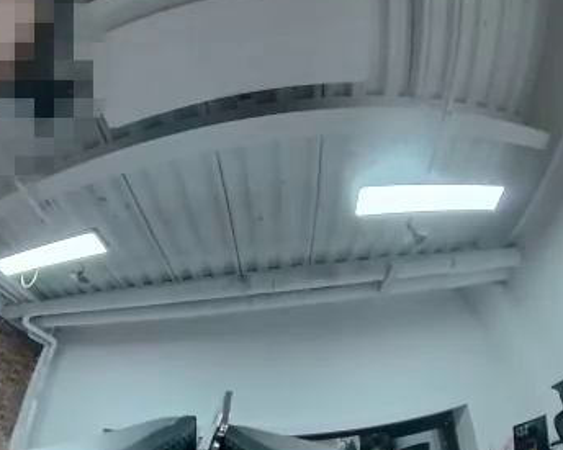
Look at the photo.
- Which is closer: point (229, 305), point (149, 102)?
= point (149, 102)
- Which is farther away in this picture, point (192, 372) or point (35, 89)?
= point (192, 372)
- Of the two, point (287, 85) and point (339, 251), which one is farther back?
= point (339, 251)
